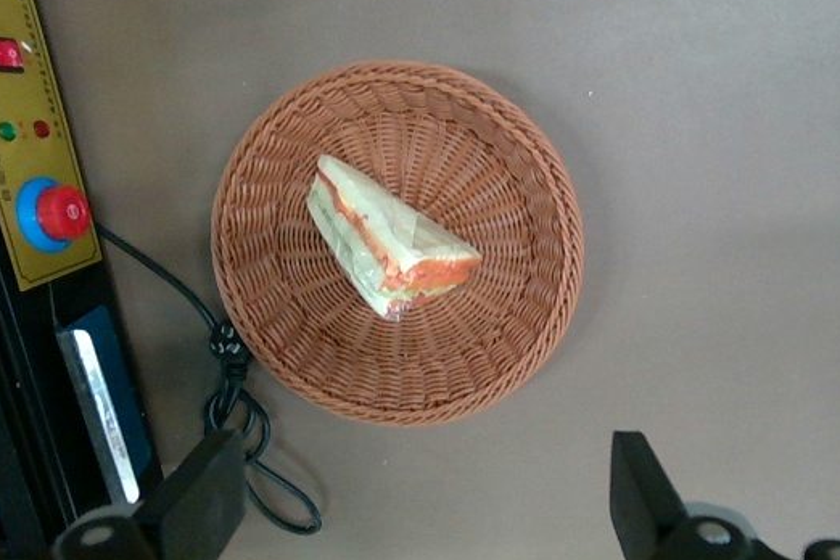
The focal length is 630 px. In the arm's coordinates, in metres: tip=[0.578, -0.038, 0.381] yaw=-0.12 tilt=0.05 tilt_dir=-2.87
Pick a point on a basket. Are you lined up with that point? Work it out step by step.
Basket: pixel (427, 129)
Going straight down, the gripper lands at: (482, 224)
Offset right in the image ≈ -0.044 m
Offset up in the image ≈ 0.078 m
Image right, in the arm's axes = (cos(yaw), sin(yaw)) = (cos(-0.12), sin(-0.12)) = (0.993, -0.120)
Image up, in the arm's axes = (-sin(yaw), cos(yaw)) = (0.120, 0.993)
Move = offset right × image right + offset up × image up = -0.044 × (0.993, -0.120) + 0.078 × (0.120, 0.993) = (-0.034, 0.083) m
New position = tip + move = (0.578, -0.038) + (-0.034, 0.083) = (0.544, 0.045) m
Distance to move = √((-0.034)² + 0.083²) = 0.090 m
Lined up (within 0.02 m)? 0.090 ≥ 0.02, so no
